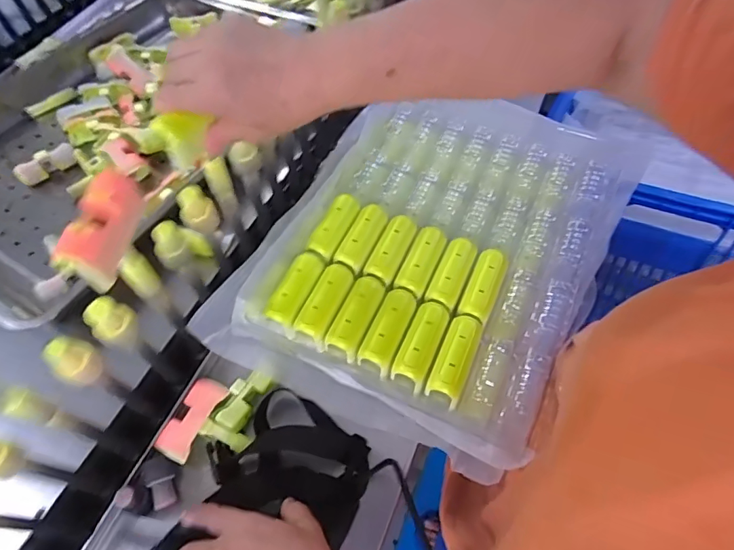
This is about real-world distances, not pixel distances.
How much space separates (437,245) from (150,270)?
0.257 meters

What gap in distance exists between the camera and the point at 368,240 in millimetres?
456

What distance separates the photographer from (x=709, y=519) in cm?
19.8

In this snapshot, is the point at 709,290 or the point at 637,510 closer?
the point at 637,510

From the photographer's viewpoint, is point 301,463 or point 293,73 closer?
point 293,73

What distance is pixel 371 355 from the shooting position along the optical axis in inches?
15.59

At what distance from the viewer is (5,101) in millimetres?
766

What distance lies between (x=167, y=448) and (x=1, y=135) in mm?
605

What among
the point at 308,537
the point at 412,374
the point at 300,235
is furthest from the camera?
the point at 300,235

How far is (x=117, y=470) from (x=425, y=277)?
345 millimetres

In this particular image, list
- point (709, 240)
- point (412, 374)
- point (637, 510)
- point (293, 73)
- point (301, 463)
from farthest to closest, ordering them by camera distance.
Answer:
point (709, 240), point (301, 463), point (412, 374), point (293, 73), point (637, 510)

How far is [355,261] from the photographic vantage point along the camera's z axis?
450 millimetres

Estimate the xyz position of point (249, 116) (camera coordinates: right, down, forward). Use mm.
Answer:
(-83, -112, 329)

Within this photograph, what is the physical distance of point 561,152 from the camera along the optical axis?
1.744 ft

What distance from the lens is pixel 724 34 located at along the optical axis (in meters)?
0.235

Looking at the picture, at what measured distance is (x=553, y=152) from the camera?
0.534 m

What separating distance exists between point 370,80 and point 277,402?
34.4 cm

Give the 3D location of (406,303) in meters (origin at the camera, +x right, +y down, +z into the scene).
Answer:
(0.036, 0.026, 0.423)

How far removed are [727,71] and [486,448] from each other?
29.5 centimetres

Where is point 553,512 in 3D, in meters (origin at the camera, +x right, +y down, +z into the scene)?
(0.106, 0.136, 0.266)

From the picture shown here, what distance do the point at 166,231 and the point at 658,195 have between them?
64.9 cm

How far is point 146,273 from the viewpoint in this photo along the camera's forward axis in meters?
0.371

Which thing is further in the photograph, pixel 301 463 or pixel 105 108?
pixel 105 108
